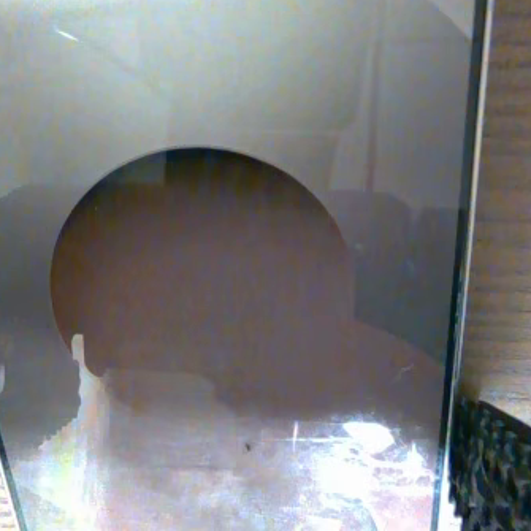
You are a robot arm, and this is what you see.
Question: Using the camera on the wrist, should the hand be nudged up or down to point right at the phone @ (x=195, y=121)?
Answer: up

